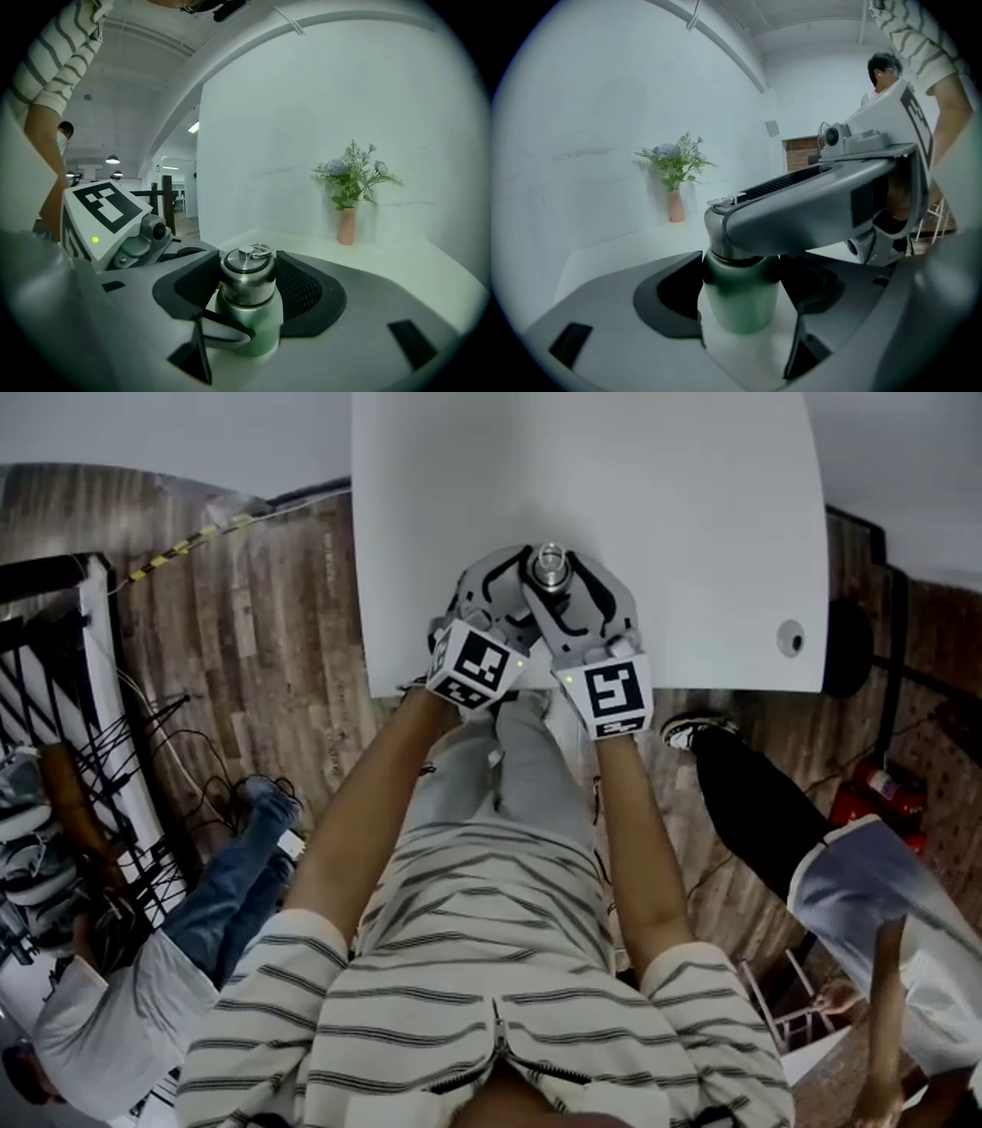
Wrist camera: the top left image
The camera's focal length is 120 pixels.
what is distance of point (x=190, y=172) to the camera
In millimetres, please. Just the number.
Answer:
4262
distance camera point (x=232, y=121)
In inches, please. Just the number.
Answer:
26.5
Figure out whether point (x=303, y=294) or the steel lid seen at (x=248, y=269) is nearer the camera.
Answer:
point (x=303, y=294)
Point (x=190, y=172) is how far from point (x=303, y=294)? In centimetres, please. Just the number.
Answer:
485.9
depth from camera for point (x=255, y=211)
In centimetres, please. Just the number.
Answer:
59.7
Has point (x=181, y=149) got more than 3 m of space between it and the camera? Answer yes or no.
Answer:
Yes.
